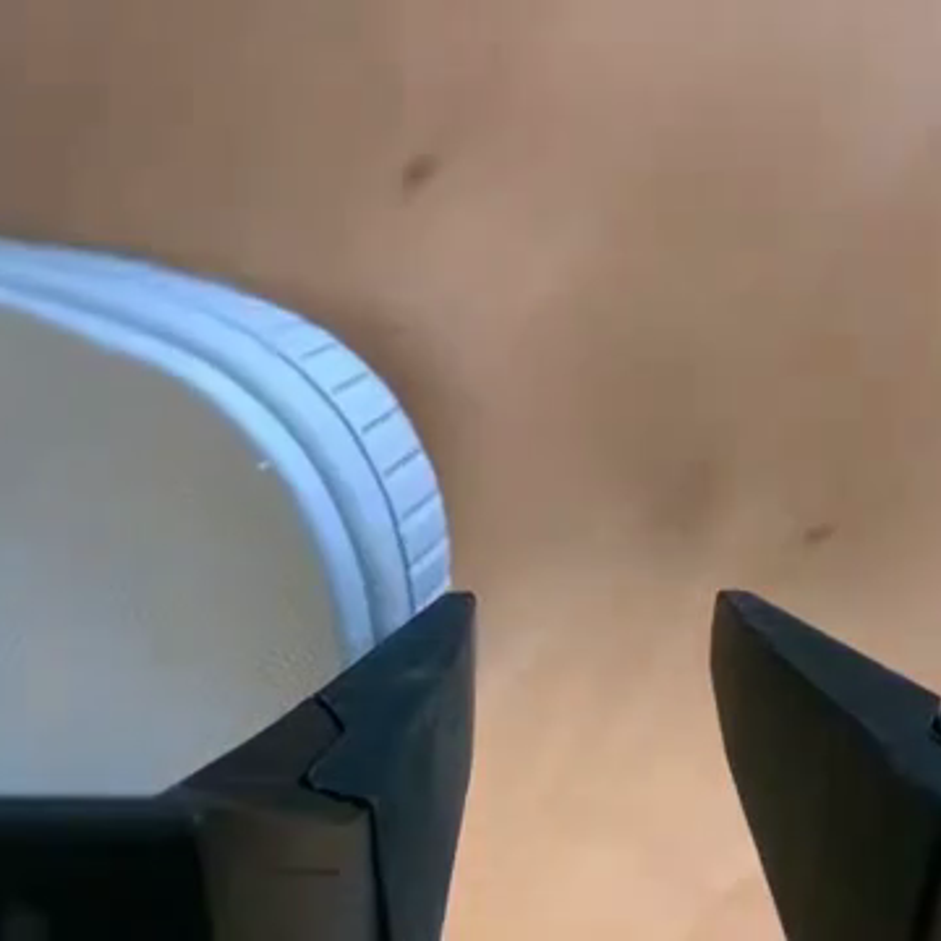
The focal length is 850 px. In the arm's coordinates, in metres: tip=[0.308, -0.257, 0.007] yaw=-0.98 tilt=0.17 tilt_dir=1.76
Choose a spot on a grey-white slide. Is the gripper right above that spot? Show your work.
Grey-white slide: at (43, 497)
Going straight down, the gripper lands at: (578, 591)
Offset right in the image ≈ -0.083 m
Offset up in the image ≈ 0.010 m
Image right, in the arm's axes = (cos(yaw), sin(yaw)) = (cos(-0.98), sin(-0.98)) = (0.557, -0.830)
Image up, in the arm's axes = (-sin(yaw), cos(yaw)) = (0.830, 0.557)
Move = offset right · image right + offset up · image up = -0.083 · (0.557, -0.830) + 0.010 · (0.830, 0.557) = (-0.038, 0.074) m
Target = tip + move = (0.308, -0.257) + (-0.038, 0.074) = (0.270, -0.183) m
Distance to move = √((-0.038)² + 0.074²) = 0.083 m
Lined up (within 0.02 m)? 0.083 ≥ 0.02, so no
